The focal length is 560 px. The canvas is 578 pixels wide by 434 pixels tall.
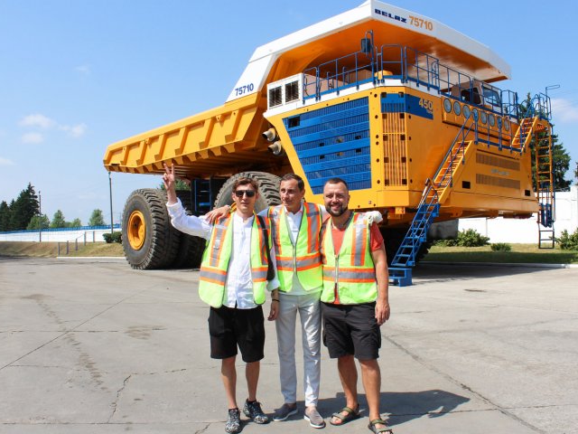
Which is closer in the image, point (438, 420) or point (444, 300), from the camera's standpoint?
point (438, 420)

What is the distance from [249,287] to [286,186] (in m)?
0.73

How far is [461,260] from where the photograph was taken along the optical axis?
16.2 meters

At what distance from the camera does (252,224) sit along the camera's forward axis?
12.4 ft

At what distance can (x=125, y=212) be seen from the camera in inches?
611

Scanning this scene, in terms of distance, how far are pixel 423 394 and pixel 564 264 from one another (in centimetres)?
1038

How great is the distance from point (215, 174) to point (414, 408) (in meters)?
12.7

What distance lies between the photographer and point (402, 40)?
10.9 metres

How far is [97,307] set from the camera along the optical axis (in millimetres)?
7740

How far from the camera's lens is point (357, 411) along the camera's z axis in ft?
11.9

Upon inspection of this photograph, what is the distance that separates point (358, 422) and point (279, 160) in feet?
34.7

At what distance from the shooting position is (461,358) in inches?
193

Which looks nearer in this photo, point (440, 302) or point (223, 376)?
point (223, 376)

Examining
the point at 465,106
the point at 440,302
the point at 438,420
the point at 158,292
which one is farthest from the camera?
the point at 465,106

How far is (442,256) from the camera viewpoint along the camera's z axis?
719 inches

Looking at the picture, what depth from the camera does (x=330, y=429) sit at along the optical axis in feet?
11.3

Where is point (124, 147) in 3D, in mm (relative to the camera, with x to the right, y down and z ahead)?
(-4957, -2077, 16686)

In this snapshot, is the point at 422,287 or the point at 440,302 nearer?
the point at 440,302

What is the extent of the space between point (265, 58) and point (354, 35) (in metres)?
2.04

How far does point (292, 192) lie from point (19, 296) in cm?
699

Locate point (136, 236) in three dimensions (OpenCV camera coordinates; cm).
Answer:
(-424, 54, 1545)

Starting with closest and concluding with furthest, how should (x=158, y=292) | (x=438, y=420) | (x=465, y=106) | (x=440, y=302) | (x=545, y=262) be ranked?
(x=438, y=420) < (x=440, y=302) < (x=158, y=292) < (x=465, y=106) < (x=545, y=262)

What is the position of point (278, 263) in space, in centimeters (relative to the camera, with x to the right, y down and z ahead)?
(-7, 32, 378)
